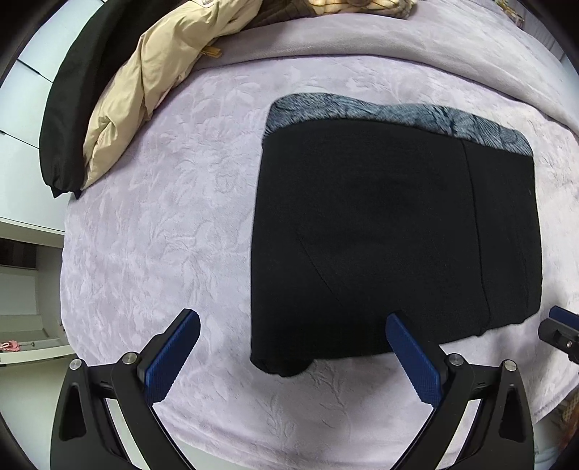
Depth to the lilac bed near (163,231), please. (in millimetres) Answer: Approximately 235 mm.
Which is nearest the camera out of point (287,422) and point (473,157)? Answer: Point (473,157).
What distance is there between the lilac bed near (163,231) and the folded black pants near (394,242), in millimetres? Answer: Approximately 243 mm.
From where this photo was taken, how far away is point (451,219), in millimetres? Answer: Approximately 132 mm.
the depth at the folded black pants near (394,242), in millimetres? Answer: Approximately 134 mm.
Does point (285,105) sit beyond the 400 mm mark from the camera? Answer: No.
